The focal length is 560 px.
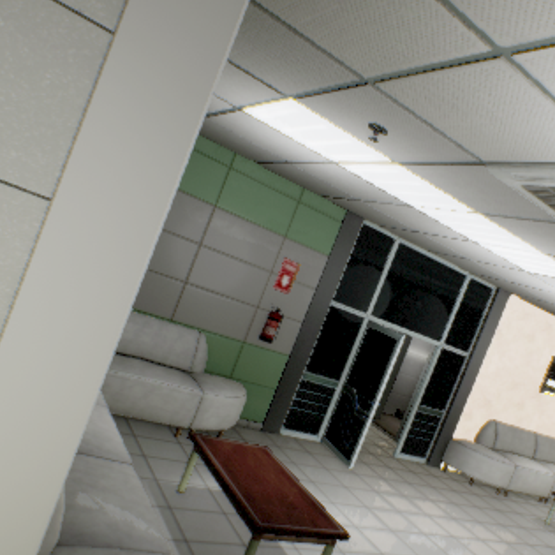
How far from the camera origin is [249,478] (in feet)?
14.7

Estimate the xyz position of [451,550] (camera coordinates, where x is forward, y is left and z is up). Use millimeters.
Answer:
(5774, -1936, -3025)

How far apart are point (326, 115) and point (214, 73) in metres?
2.37

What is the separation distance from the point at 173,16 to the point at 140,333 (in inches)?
211

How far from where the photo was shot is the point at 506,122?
2801mm

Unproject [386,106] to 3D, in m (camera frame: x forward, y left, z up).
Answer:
(3.35, -0.67, 0.99)

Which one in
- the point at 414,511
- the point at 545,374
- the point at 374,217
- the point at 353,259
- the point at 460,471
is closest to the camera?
the point at 414,511

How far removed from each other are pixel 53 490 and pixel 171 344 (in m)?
5.12

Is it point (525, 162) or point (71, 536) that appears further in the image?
point (525, 162)

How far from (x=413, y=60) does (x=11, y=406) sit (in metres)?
2.15

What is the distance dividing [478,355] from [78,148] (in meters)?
8.72

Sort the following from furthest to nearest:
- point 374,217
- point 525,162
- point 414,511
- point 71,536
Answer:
1. point 374,217
2. point 414,511
3. point 525,162
4. point 71,536

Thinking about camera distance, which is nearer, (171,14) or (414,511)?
(171,14)

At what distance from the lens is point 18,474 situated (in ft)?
5.73

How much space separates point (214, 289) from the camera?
727cm

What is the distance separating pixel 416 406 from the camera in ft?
29.4

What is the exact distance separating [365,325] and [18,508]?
6.85 meters

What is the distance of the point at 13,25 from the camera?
1.60 meters

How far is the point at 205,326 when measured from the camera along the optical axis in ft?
24.0

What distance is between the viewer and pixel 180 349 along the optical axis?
6.92 m

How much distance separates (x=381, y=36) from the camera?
2.55m

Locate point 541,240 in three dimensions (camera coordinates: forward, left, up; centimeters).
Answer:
(481, -239, 32)

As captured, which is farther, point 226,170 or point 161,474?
point 226,170
